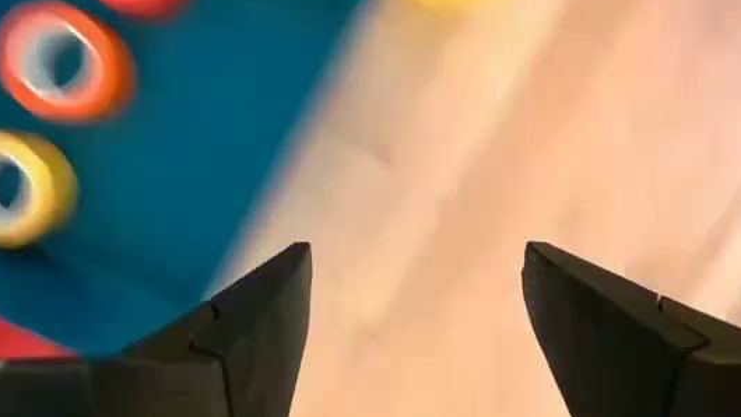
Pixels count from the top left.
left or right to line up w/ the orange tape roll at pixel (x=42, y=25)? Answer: The orange tape roll at pixel (x=42, y=25)? left.
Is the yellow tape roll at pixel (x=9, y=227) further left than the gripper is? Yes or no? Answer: yes
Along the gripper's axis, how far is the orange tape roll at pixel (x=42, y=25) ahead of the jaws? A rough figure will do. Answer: 16 cm.
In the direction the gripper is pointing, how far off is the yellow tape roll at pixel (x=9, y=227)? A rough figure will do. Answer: 13 cm in the pointing direction.
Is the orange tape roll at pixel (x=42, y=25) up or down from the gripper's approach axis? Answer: It's up.
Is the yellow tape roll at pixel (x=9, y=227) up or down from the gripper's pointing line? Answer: Go down.
